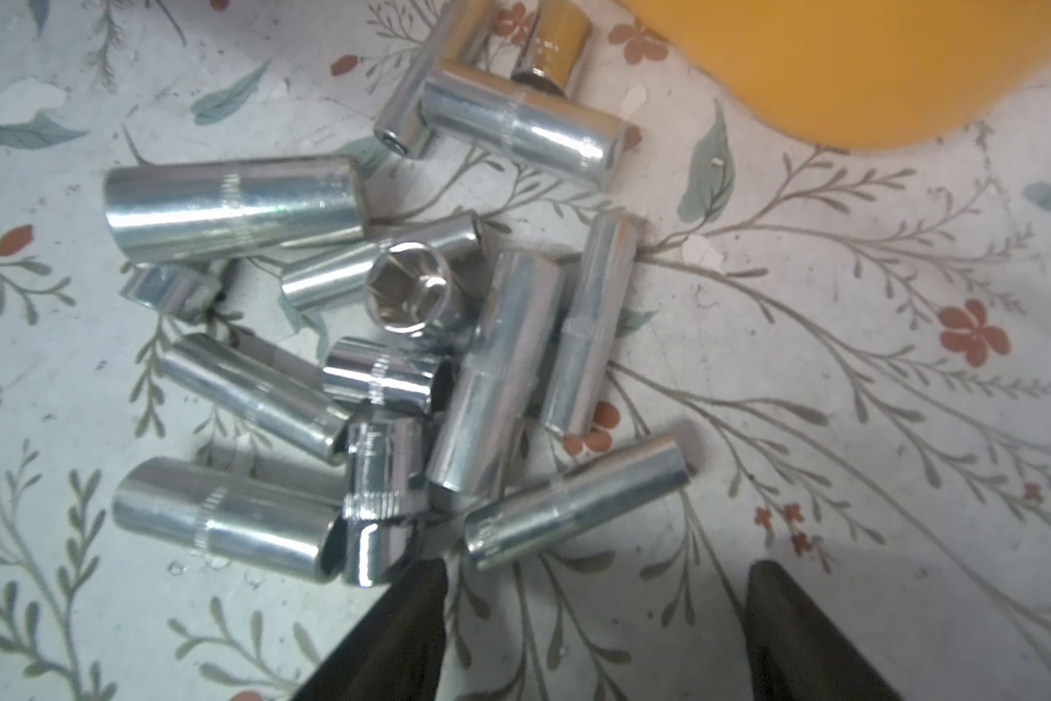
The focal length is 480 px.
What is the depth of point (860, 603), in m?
0.099
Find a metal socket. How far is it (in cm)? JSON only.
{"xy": [247, 520], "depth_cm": 9.8}
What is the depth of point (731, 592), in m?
0.101
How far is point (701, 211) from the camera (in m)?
0.120
